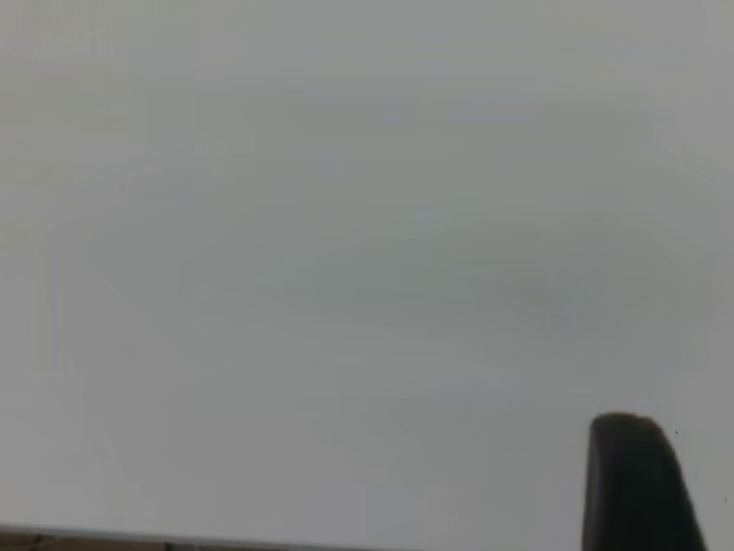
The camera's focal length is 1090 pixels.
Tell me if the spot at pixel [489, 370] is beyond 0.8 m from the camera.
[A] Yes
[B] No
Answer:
B
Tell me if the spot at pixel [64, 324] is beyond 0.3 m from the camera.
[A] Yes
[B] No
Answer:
A
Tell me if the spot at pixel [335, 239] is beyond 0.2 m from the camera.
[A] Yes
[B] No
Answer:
A
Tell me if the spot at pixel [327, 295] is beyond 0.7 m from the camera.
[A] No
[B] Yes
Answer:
A
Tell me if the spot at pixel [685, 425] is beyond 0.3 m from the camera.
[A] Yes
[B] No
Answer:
A
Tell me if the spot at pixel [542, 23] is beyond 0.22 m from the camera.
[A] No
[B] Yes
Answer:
B
